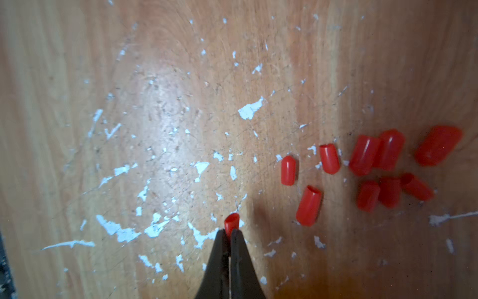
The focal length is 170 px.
> From where this photo was taken, how far away is the tabletop at (166,121)? A rough figure will do.
I'd say 5 inches.
> How long do you think the screw protection sleeves at (362,155) is? A rough figure will do.
Somewhere around 1 inch.
